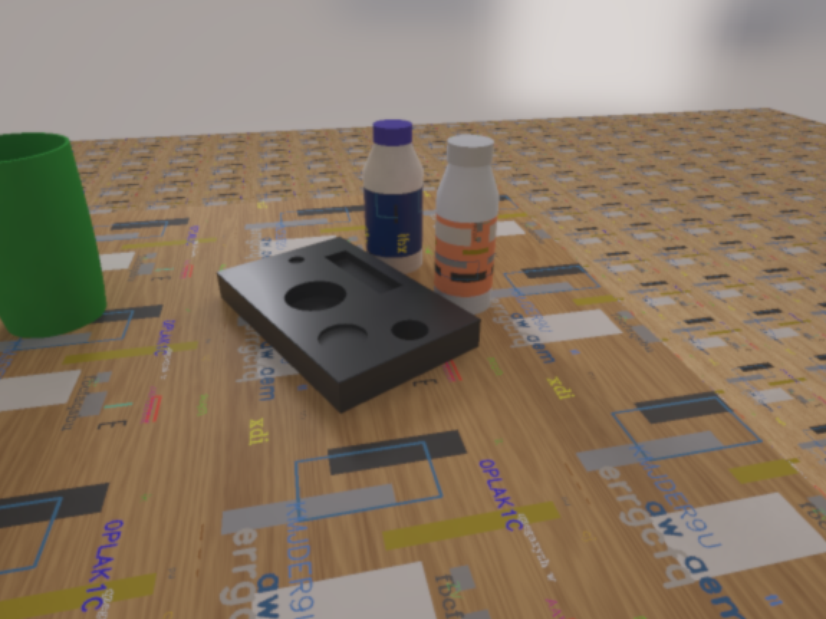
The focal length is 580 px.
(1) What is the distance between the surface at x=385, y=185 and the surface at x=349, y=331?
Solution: 12.7cm
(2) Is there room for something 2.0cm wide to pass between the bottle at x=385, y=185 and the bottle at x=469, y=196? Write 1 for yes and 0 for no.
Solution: 1
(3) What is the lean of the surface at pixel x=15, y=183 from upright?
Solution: 0 degrees
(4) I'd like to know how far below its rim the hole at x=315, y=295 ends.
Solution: 1.3cm
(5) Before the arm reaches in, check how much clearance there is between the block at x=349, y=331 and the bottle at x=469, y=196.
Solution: 1.1cm
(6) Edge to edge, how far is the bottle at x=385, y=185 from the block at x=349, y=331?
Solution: 0.8cm
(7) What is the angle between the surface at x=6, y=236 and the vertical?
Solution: 1 degree
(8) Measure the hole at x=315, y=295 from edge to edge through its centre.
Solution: 4.2cm
